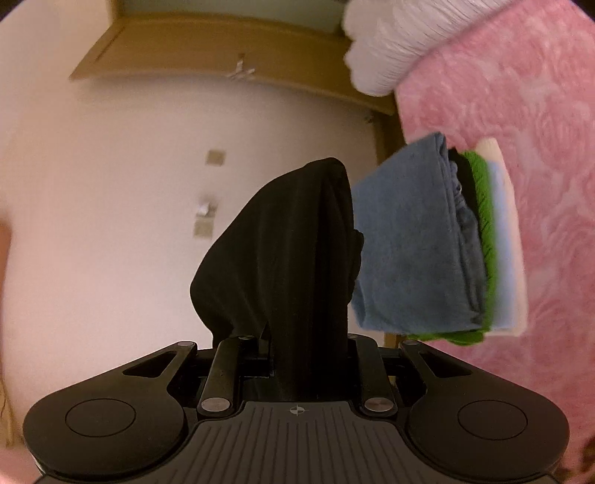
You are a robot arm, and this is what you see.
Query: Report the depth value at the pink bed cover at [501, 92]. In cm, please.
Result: 34.9
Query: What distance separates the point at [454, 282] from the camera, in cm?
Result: 26.3
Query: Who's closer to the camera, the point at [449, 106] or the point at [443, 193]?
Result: point at [443, 193]
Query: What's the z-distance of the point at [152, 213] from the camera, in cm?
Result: 117.7
